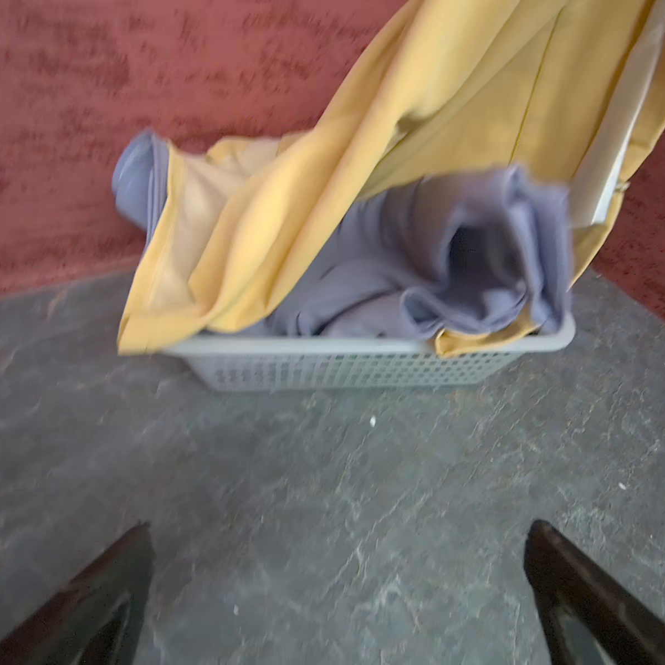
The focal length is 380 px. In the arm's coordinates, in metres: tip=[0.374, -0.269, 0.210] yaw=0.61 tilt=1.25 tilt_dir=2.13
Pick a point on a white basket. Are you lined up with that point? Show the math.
White basket: at (256, 368)
Spot straight below the gripper: (291, 655)
Error right in the image ≈ -0.044 m
Error up in the image ≈ 0.162 m
Image right, in the arm's axes = (cos(yaw), sin(yaw)) = (cos(0.61), sin(0.61)) = (0.820, 0.573)
Image up, in the arm's axes = (-sin(yaw), cos(yaw)) = (-0.573, 0.820)
Move = error right × image right + error up × image up = -0.044 × (0.820, 0.573) + 0.162 × (-0.573, 0.820) = (-0.129, 0.108) m
Goal = tip + move = (0.374, -0.269) + (-0.129, 0.108) = (0.245, -0.161) m
Length of the move = √((-0.129)² + 0.108²) = 0.168 m
Lined up (within 0.02 m)? 0.168 ≥ 0.02, so no
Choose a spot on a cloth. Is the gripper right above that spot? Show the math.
Cloth: at (481, 84)
Spot straight below the gripper: (291, 655)
Error right in the image ≈ 0.080 m
Error up in the image ≈ 0.217 m
Image right, in the arm's axes = (cos(yaw), sin(yaw)) = (cos(0.61), sin(0.61)) = (0.820, 0.573)
Image up, in the arm's axes = (-sin(yaw), cos(yaw)) = (-0.573, 0.820)
Move = error right × image right + error up × image up = 0.080 × (0.820, 0.573) + 0.217 × (-0.573, 0.820) = (-0.059, 0.224) m
Goal = tip + move = (0.374, -0.269) + (-0.059, 0.224) = (0.315, -0.045) m
Length of the move = √((-0.059)² + 0.224²) = 0.232 m
Lined up (within 0.02 m)? 0.232 ≥ 0.02, so no
